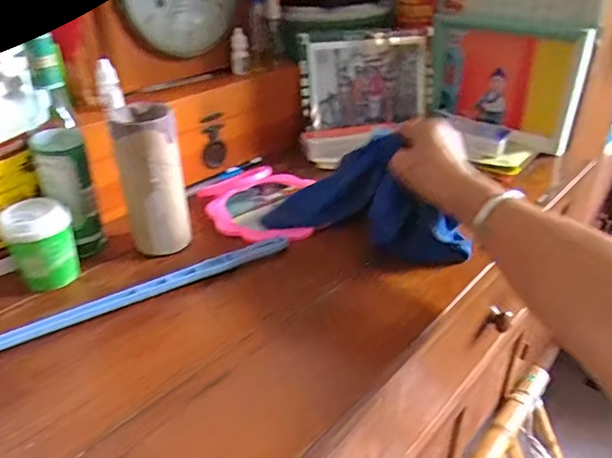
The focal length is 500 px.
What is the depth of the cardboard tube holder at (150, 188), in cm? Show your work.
Edge pixels: (137, 102), (168, 255)
True span ≈ 15.7 cm
Apparent span = √((168 - 137)² + (255 - 102)²) = 156 px
Depth = focal length × true span / apparent span = 500 × 15.7 / 156 = 50.3 cm
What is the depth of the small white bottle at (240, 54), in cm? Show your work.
Edge pixels: (239, 27), (240, 75)
True span ≈ 6.2 cm
Apparent span = √((240 - 239)² + (75 - 27)²) = 48 px
Depth = focal length × true span / apparent span = 500 × 6.2 / 48 = 64.6 cm
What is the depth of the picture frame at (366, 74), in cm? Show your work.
Edge pixels: (308, 80), (425, 80)
True span ≈ 17.0 cm
Apparent span = 425 - 308 = 117 px
Depth = focal length × true span / apparent span = 500 × 17.0 / 117 = 72.6 cm
